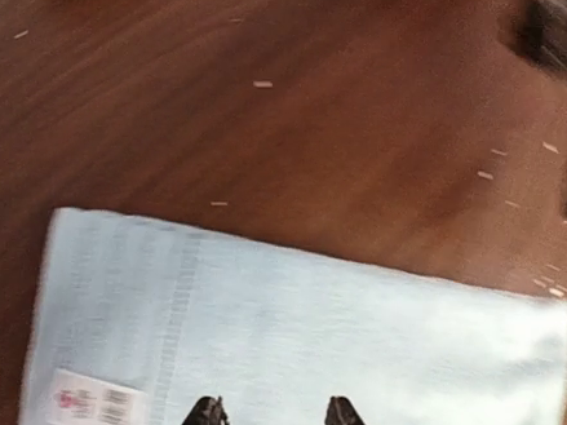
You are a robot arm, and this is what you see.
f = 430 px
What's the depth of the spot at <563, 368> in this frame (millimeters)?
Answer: ~227mm
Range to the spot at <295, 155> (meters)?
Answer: ~0.244m
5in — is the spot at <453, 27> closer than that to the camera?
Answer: no
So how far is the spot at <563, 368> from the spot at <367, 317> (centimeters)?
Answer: ~14.2cm
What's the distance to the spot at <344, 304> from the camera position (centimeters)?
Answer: ~22.3cm
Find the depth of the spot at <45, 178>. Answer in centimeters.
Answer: ~22.5cm
